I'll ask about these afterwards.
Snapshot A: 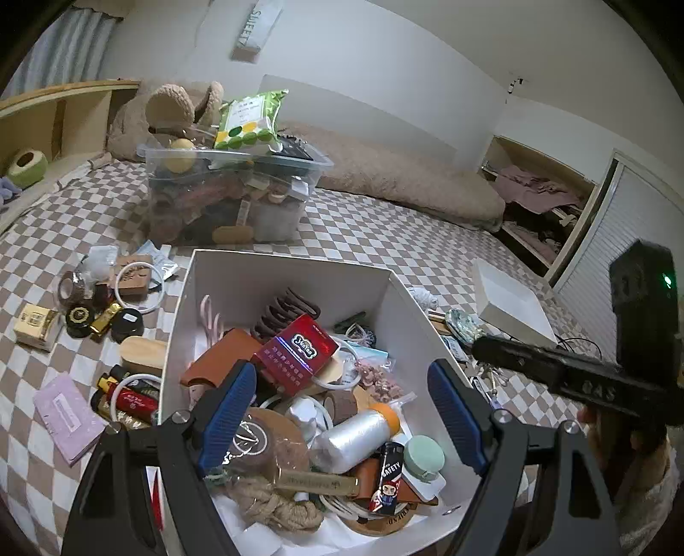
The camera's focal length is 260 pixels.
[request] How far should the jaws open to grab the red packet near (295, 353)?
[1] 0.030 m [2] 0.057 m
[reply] [2] 0.057 m
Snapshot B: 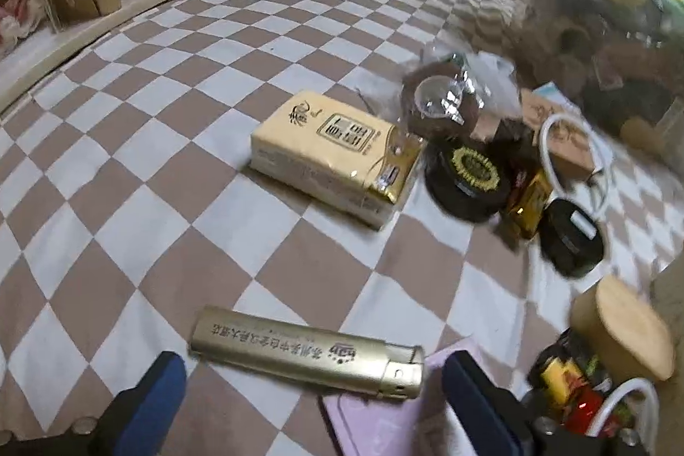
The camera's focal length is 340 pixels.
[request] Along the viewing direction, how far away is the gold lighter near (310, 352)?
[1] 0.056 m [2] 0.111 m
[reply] [2] 0.111 m
